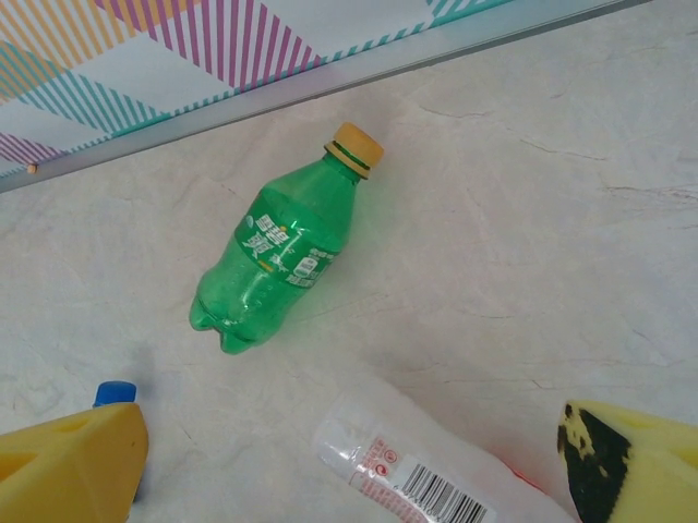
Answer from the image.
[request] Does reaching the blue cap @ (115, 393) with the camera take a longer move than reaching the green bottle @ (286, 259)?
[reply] yes
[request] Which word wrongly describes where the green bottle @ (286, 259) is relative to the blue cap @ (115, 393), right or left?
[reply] left
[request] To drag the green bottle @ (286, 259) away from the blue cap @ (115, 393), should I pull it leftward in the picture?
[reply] no
